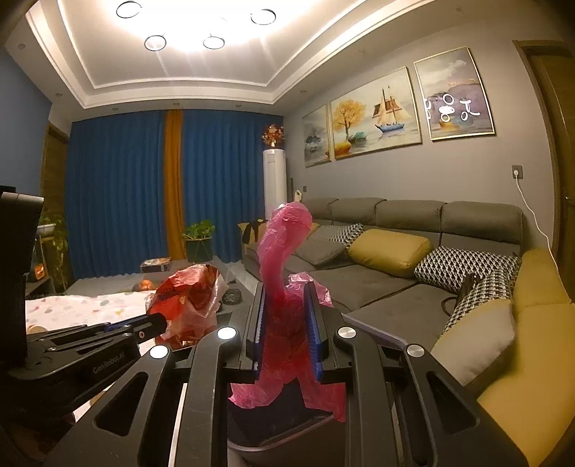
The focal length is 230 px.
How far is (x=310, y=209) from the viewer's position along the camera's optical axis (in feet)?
9.12

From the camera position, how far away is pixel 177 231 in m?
2.97

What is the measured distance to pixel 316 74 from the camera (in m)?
2.18

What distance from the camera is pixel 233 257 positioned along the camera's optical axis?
3396 mm

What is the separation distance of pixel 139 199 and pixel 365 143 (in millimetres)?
2966

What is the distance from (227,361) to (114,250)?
346.0 centimetres

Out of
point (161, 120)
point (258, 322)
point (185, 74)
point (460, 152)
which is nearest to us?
point (258, 322)

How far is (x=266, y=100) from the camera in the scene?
9.874 ft

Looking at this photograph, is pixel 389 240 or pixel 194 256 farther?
pixel 389 240

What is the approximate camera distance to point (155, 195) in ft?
9.11

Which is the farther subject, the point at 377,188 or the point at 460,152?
the point at 377,188

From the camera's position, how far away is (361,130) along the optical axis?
2123 millimetres

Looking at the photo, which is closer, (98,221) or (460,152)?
(460,152)

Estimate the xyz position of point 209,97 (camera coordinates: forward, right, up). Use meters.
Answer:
(2.620, -1.086, 1.897)

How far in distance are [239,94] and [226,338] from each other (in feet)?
11.46

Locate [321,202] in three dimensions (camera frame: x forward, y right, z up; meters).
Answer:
(2.635, 0.400, 0.364)

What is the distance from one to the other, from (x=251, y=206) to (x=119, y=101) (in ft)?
8.59

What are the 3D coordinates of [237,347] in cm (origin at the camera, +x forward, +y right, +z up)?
(7.1, -1.8, -4.0)

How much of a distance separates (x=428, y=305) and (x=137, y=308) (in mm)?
1143

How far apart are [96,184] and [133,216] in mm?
797

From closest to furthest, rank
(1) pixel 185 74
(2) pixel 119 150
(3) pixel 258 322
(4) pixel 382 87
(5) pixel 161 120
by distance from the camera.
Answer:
(3) pixel 258 322, (4) pixel 382 87, (1) pixel 185 74, (2) pixel 119 150, (5) pixel 161 120

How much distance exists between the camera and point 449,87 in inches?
45.43

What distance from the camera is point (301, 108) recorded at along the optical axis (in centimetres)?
305.4
